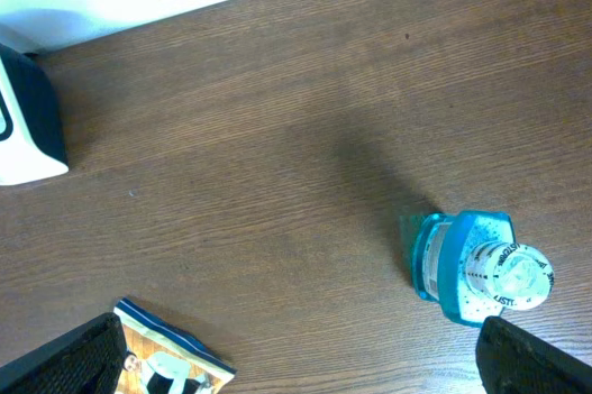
> Along the approach vector, what's the offset from the TCP to the blue bottle (millimeters)? Digits only.
78
> Tell me the sideways offset of the blue bottle relative to the end effector. (in millimeters)
92 right
